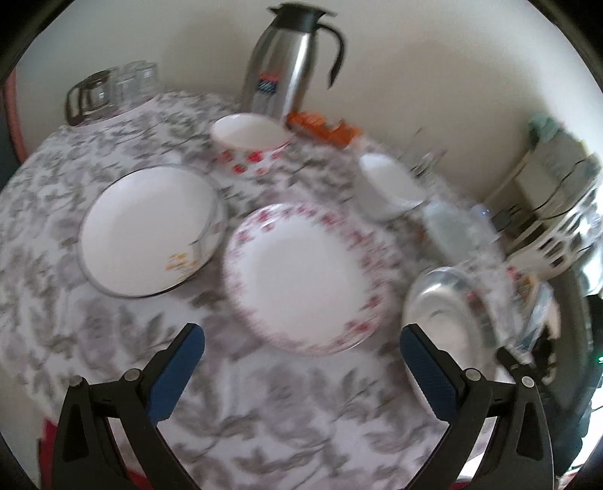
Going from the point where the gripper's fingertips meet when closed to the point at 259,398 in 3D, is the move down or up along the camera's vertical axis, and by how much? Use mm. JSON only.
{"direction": "down", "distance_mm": 92}

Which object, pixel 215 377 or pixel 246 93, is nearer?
pixel 215 377

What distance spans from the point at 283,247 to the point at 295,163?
176mm

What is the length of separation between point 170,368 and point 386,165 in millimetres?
400

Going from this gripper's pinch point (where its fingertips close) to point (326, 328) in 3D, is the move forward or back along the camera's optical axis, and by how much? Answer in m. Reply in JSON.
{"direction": "forward", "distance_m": 0.100}

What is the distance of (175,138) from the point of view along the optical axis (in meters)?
0.321

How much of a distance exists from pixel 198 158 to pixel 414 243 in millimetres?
375

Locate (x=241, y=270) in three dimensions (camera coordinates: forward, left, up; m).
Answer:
(0.231, 0.061, -0.012)

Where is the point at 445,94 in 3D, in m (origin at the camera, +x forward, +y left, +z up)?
(0.394, -0.375, 0.426)

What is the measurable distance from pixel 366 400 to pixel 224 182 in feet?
1.064

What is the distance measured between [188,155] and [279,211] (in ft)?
0.618

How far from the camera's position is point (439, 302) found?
0.303 m

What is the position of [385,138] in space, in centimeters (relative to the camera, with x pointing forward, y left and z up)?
(54.2, -23.2, 33.0)

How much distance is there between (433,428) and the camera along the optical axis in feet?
0.651

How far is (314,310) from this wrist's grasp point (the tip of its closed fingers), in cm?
11.0

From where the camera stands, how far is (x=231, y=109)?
0.417 m

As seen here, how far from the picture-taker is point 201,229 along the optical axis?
24.4cm

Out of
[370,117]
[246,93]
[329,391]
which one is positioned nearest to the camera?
[329,391]

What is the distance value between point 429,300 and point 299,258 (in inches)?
8.05

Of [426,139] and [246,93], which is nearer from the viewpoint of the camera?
[246,93]

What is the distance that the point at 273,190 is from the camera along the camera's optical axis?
31.6cm

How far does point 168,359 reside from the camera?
0.072 metres

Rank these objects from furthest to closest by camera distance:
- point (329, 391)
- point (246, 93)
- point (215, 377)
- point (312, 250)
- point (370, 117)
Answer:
point (370, 117) → point (246, 93) → point (312, 250) → point (329, 391) → point (215, 377)

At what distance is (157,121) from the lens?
33.6cm

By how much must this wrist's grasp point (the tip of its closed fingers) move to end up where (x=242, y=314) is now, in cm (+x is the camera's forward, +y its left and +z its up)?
(6.1, 5.0, -1.3)

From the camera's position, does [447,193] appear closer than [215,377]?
No

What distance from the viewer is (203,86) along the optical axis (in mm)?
441
